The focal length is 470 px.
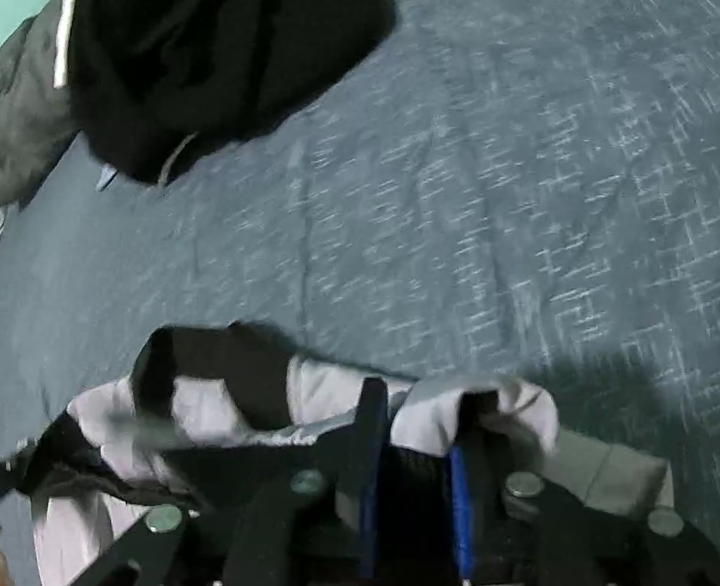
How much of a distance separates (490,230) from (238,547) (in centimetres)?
17.7

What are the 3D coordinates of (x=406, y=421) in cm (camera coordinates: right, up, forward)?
(1.0, -2.8, 9.9)

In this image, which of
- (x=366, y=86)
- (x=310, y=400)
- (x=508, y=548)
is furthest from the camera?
(x=366, y=86)

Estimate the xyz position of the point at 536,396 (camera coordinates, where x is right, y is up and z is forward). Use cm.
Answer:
(4.1, -2.5, 10.3)

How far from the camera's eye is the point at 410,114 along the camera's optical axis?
0.830ft

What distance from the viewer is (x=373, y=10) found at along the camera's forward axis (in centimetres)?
27.4

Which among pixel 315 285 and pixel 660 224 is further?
pixel 315 285

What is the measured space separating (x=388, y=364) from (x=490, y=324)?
0.175 ft

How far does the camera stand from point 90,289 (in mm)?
475

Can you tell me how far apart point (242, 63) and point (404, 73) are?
0.12 metres

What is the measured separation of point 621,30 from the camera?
0.18 m

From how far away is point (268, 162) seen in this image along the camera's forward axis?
320 millimetres

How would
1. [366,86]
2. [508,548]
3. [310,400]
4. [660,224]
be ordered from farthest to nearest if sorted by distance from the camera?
[366,86] → [310,400] → [660,224] → [508,548]

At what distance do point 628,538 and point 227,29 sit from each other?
0.36 m

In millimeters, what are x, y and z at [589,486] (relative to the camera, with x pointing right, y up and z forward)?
(78, -70, 139)

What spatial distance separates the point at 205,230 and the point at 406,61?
19.5 cm

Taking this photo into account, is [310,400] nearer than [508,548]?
No

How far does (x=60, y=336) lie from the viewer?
513 millimetres

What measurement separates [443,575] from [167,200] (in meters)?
0.40

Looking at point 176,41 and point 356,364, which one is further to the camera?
point 176,41

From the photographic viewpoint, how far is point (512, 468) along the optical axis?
85mm

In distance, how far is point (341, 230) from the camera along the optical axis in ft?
0.85

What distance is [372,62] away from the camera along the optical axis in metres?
0.29
